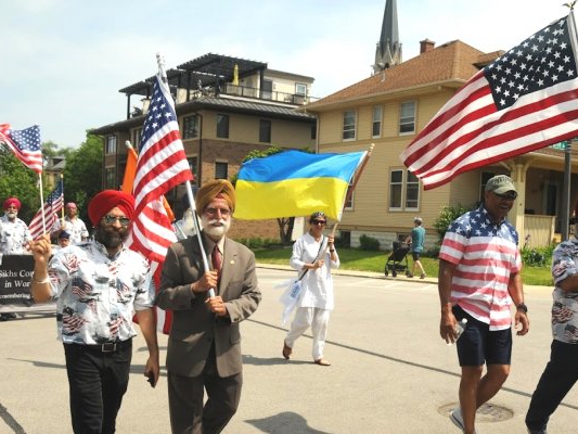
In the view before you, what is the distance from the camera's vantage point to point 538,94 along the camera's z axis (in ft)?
16.7

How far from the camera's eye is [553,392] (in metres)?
4.69

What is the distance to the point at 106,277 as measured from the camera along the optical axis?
154 inches

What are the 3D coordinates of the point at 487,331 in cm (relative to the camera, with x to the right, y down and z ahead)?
(144, 83, 471)

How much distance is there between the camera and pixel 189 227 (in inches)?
288

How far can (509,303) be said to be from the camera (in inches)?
199

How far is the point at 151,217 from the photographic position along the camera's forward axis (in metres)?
5.32

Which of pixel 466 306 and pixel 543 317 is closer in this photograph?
pixel 466 306

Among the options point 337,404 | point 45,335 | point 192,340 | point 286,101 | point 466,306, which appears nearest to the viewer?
point 192,340

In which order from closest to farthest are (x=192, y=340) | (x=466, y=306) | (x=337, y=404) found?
1. (x=192, y=340)
2. (x=466, y=306)
3. (x=337, y=404)

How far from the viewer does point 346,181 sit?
7073 millimetres

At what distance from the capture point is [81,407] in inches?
148

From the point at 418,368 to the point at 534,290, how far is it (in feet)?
37.5

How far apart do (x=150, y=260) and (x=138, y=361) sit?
2.39 metres

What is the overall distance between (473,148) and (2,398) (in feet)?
15.5

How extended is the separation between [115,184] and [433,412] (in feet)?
166

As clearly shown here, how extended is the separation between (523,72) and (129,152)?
4.21 metres

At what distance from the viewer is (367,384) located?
22.1 ft

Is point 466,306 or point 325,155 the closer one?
point 466,306

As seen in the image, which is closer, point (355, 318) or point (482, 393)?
point (482, 393)

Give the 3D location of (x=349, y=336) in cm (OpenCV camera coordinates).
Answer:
(90, 177, 961)

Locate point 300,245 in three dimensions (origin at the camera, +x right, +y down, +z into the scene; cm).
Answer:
(15, 36, 825)

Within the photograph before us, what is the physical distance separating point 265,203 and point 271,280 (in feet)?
41.0
